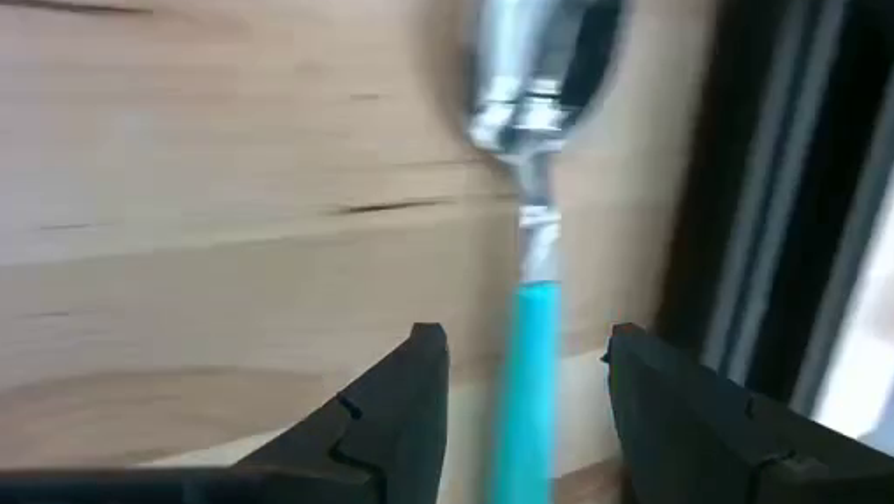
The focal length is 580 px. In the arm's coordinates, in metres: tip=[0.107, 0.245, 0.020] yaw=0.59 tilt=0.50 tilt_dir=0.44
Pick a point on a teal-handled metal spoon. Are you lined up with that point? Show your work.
Teal-handled metal spoon: at (532, 207)
Going straight down, the gripper lands at: (467, 285)
Error right in the image ≈ 0.014 m
Error up in the image ≈ 0.019 m
Image right, in the arm's axes = (cos(yaw), sin(yaw)) = (cos(0.59), sin(0.59)) = (0.831, 0.556)
Image up, in the arm's axes = (-sin(yaw), cos(yaw)) = (-0.556, 0.831)
Move = error right × image right + error up × image up = 0.014 × (0.831, 0.556) + 0.019 × (-0.556, 0.831) = (0.001, 0.024) m
Goal = tip + move = (0.107, 0.245) + (0.001, 0.024) = (0.108, 0.269) m
Distance to move = √(0.001² + 0.024²) = 0.024 m
Lined up (within 0.02 m)? 0.024 ≥ 0.02, so no
